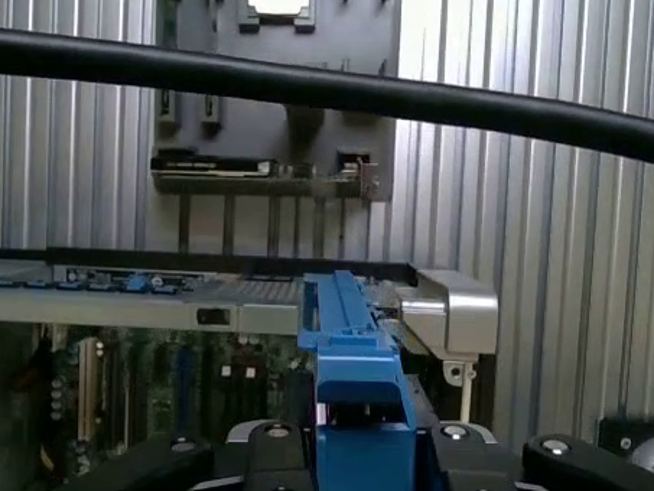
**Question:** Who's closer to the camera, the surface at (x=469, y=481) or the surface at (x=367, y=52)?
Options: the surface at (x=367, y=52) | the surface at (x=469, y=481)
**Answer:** the surface at (x=469, y=481)

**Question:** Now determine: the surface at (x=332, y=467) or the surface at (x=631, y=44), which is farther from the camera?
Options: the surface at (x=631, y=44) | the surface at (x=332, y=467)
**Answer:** the surface at (x=631, y=44)

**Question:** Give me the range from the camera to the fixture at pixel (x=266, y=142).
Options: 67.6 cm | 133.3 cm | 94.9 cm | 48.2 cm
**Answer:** 48.2 cm

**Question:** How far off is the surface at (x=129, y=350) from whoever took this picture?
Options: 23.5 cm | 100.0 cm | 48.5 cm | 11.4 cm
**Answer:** 48.5 cm

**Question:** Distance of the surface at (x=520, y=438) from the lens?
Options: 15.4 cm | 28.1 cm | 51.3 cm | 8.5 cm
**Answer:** 51.3 cm

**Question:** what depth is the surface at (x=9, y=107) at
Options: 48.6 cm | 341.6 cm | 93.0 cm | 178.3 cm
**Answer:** 48.6 cm

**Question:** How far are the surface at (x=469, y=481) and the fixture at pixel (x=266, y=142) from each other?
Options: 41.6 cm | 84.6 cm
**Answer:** 41.6 cm

